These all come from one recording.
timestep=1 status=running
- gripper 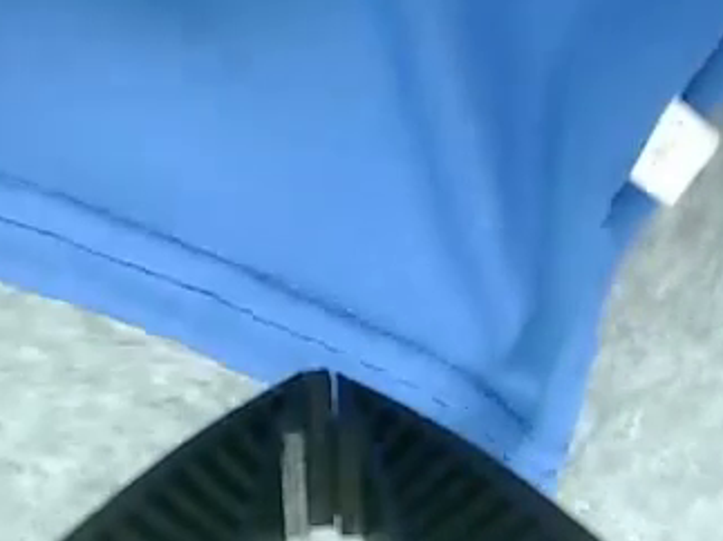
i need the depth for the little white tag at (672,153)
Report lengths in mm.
178 mm.
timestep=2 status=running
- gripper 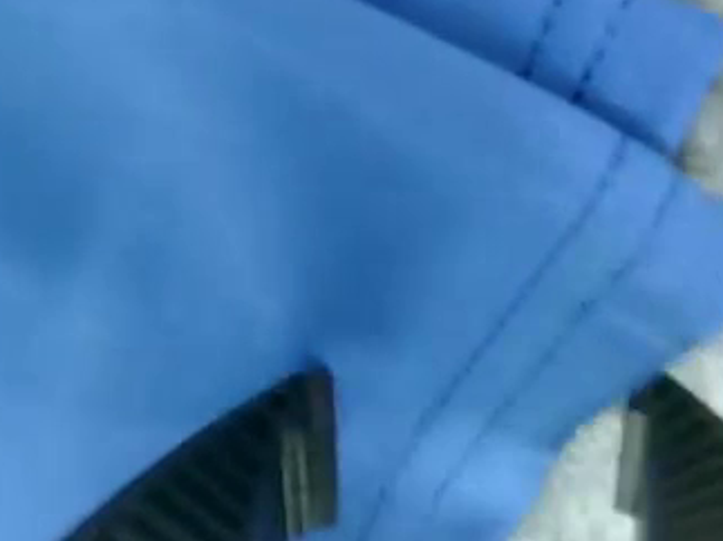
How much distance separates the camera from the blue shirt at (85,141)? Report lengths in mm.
106 mm.
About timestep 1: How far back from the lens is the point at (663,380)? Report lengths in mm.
202 mm.
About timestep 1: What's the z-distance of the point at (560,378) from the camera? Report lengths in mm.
195 mm.
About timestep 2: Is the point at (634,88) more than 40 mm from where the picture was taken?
Yes.
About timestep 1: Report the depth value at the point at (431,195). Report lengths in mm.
180 mm.
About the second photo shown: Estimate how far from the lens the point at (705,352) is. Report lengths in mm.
119 mm.
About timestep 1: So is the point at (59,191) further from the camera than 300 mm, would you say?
No.
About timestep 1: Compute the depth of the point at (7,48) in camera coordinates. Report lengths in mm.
168 mm.
